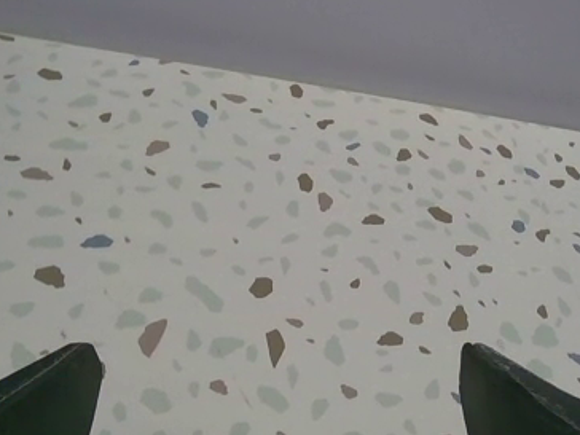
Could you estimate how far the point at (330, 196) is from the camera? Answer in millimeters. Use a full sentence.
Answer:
The estimated depth of the point at (330, 196) from the camera is 485 mm.
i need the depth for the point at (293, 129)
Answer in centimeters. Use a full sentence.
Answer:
The camera is separated from the point at (293, 129) by 53 cm.
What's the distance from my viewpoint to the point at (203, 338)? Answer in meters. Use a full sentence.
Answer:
The camera is separated from the point at (203, 338) by 0.37 m.
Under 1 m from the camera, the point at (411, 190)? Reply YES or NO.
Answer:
YES
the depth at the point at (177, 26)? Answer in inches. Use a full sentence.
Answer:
Along the camera's viewing axis, the point at (177, 26) is 23 in out.
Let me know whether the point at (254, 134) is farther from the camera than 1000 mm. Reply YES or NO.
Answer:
NO
